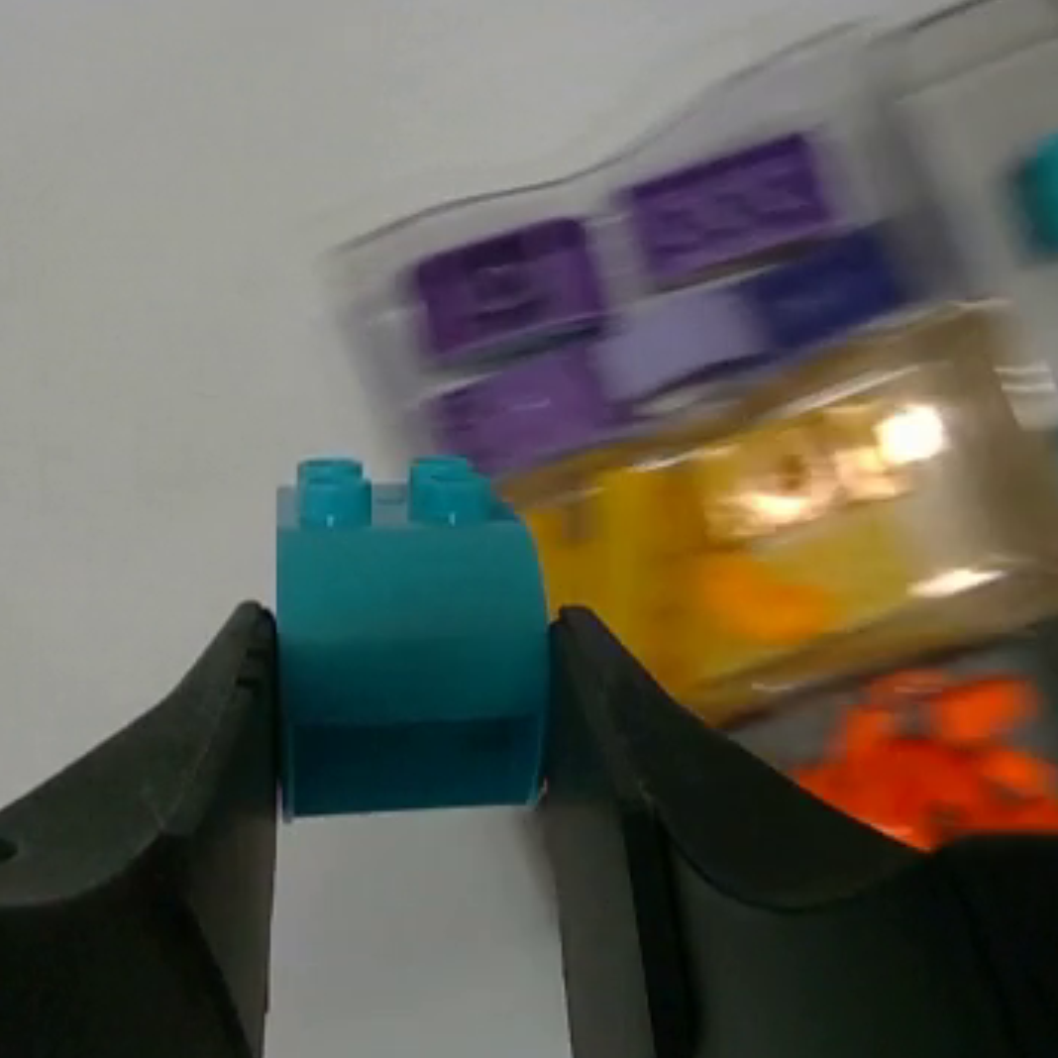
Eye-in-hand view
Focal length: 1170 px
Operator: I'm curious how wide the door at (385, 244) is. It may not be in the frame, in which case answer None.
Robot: None
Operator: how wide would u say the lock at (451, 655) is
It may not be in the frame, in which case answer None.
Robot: None
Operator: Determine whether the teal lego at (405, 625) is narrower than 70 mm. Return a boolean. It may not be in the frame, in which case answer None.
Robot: true
